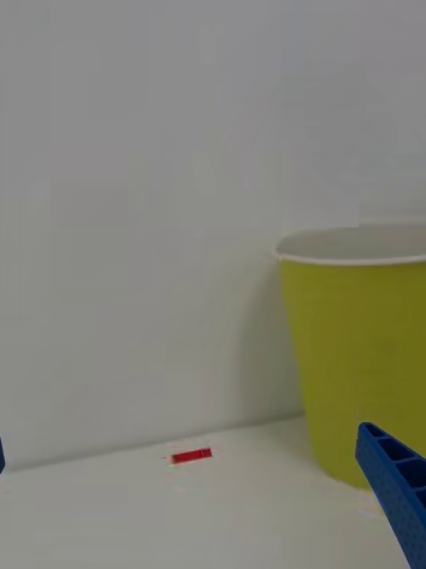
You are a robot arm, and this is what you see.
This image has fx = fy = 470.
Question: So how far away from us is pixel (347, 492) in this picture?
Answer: 0.46 metres.

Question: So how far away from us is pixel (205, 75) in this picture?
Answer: 0.49 metres.

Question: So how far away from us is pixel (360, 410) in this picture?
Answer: 0.42 metres.

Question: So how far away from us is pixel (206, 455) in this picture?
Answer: 0.54 metres.

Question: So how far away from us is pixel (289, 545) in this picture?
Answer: 0.40 metres.

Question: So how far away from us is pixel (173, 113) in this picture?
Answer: 0.49 metres.

